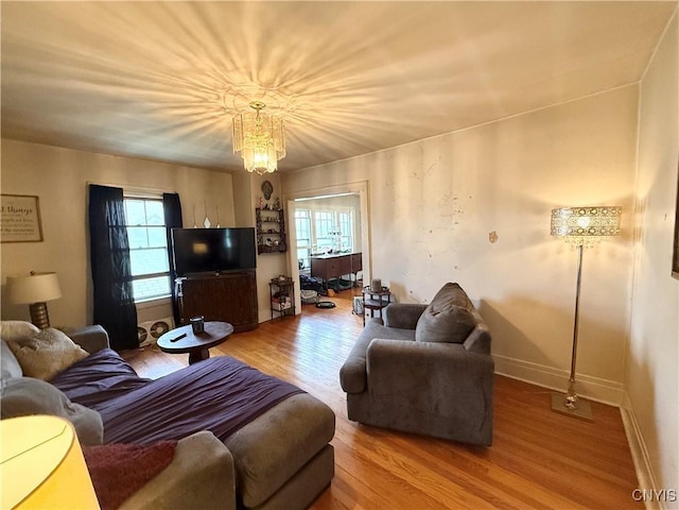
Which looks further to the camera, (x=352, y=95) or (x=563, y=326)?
(x=563, y=326)

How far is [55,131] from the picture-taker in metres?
2.63

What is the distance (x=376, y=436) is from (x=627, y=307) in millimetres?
2110

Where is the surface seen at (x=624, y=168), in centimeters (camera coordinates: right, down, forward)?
(211, -64, 214)

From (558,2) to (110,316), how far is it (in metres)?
4.65

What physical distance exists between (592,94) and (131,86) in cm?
328

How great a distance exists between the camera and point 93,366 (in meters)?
2.13

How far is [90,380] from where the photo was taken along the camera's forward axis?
1.95 meters

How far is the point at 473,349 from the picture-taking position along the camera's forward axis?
182 centimetres

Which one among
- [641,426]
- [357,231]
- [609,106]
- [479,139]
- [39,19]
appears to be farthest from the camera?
[357,231]

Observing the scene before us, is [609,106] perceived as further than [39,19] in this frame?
Yes

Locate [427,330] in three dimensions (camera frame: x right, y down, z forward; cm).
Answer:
(64, 56, 212)

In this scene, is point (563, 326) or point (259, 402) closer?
point (259, 402)

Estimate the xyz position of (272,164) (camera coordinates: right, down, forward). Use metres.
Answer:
(-0.49, -0.66, 2.10)

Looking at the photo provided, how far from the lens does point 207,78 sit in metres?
1.76

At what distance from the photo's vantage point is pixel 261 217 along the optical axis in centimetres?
461

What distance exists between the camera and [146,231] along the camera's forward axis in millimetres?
3885

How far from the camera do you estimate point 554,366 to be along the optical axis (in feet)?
8.23

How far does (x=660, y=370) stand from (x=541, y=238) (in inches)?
50.9

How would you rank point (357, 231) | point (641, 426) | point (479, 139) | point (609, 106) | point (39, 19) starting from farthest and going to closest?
point (357, 231) → point (479, 139) → point (609, 106) → point (641, 426) → point (39, 19)

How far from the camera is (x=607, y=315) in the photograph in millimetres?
2266

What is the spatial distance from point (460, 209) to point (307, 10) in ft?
7.55

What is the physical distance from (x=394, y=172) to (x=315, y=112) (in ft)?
4.76
